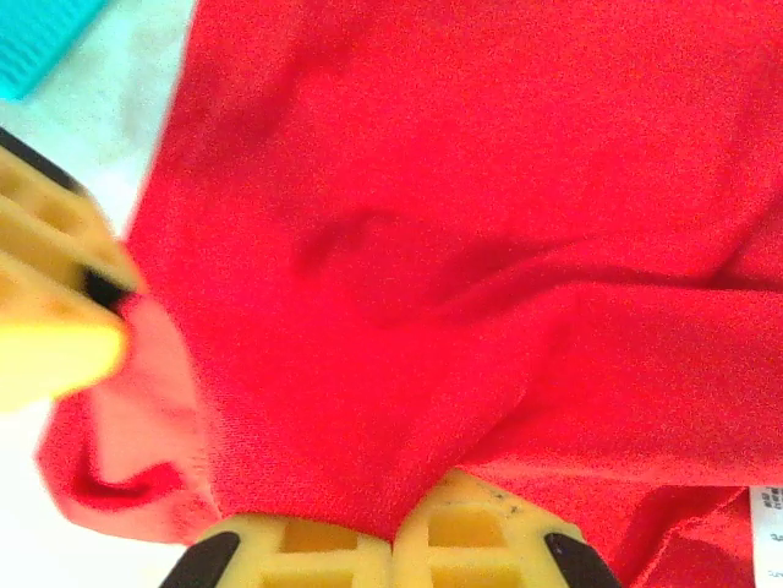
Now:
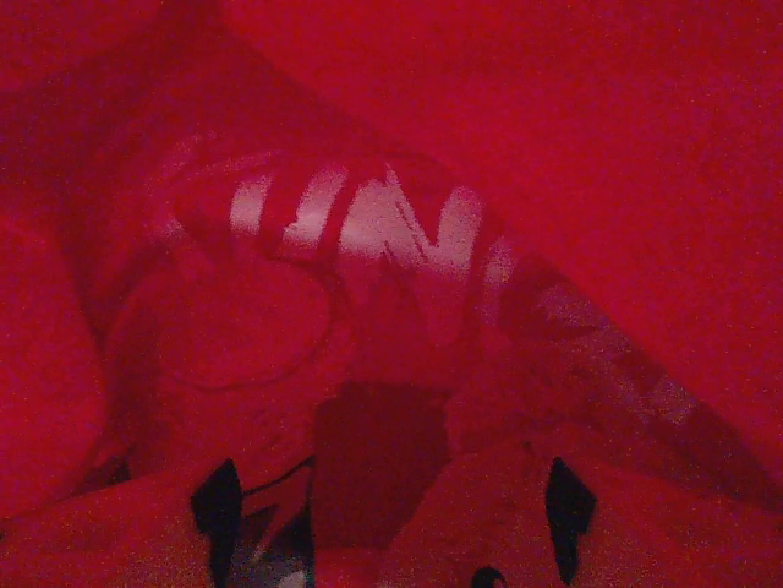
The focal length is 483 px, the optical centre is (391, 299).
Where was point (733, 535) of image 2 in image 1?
on the gripper
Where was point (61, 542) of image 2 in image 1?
on the gripper
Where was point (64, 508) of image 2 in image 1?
on the gripper
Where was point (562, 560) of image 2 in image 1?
on the gripper
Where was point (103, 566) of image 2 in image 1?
on the gripper
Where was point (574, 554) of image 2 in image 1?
on the gripper
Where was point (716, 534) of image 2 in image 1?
on the gripper
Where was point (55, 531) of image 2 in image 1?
on the gripper
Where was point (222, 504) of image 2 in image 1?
on the gripper
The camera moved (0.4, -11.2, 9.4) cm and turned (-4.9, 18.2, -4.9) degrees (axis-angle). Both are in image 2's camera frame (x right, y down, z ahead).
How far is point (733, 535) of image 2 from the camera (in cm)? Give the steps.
Match in image 1: it moves with the camera, so can't triangulate
Depth ≈ 6.4 cm
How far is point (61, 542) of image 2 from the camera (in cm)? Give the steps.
Match in image 1: it moves with the camera, so can't triangulate
Depth ≈ 6.5 cm
